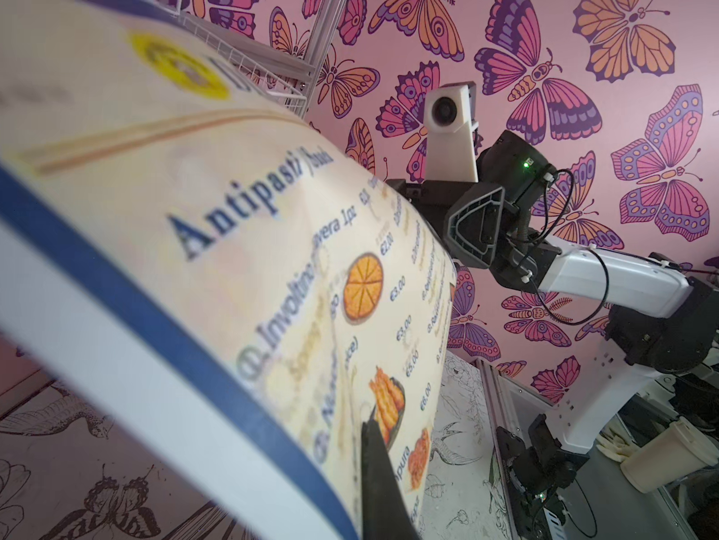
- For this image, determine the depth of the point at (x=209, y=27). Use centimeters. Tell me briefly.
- The point at (x=209, y=27) sits 36.0 centimeters from the camera.
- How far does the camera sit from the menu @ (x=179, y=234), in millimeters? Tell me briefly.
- The distance between the lens and the menu @ (x=179, y=234) is 49 millimeters.
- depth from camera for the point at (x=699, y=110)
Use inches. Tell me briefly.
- The point at (x=699, y=110) has a depth from the camera of 22.2 inches.
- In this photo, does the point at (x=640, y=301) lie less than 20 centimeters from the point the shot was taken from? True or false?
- False
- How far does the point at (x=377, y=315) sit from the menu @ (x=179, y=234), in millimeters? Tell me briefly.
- The point at (x=377, y=315) lies at a distance from the menu @ (x=179, y=234) of about 83 millimeters.
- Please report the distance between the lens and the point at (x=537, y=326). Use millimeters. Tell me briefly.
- In camera coordinates, the point at (x=537, y=326) has a depth of 800 millimeters.
